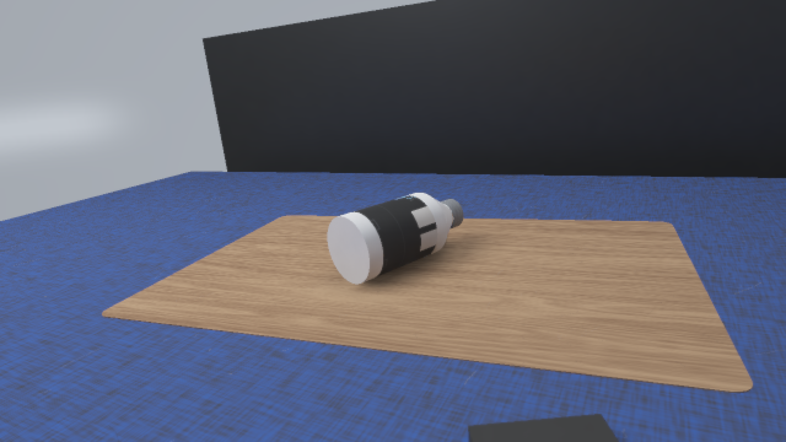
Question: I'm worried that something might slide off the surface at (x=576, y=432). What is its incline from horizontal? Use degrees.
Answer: 0 degrees

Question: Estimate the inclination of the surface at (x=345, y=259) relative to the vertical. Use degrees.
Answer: 0 degrees

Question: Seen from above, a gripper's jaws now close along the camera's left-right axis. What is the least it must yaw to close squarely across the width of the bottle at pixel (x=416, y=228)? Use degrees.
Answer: 50 degrees

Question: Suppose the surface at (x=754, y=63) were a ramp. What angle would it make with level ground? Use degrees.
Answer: 90 degrees

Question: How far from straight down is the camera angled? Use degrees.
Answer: 73 degrees

